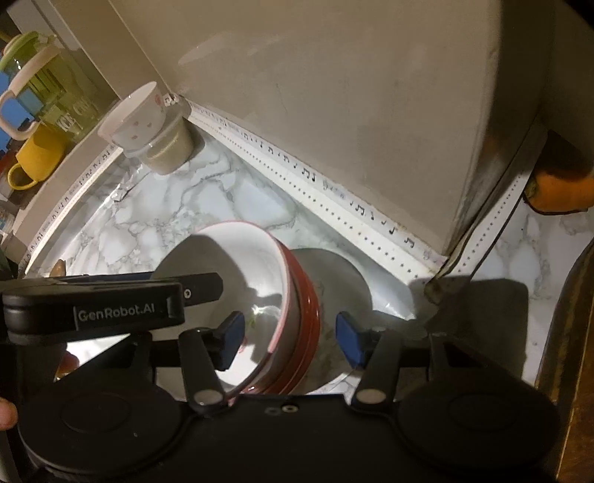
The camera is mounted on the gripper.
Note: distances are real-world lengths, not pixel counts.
Please determine how far apart the spot at pixel [96, 73] and the spot at pixel [365, 236] are.
=> 50.7 cm.
Please determine how far apart the spot at pixel [304, 102] and the spot at pixel [320, 281] are.
=> 14.9 cm.
Please determine how far apart the spot at pixel [495, 268] and the spot at pixel [483, 119] are.
=> 18.3 cm.
Where along the depth axis is the spot at pixel [96, 73], counting from the camera?
=> 31.4 cm.
What is the distance between the camera and the spot at pixel [483, 119]?
=> 6.3 cm.
Camera distance of the spot at pixel [304, 102]?
=> 14.1 cm.
Find the depth of the spot at pixel [365, 236].
=> 18.4 cm.
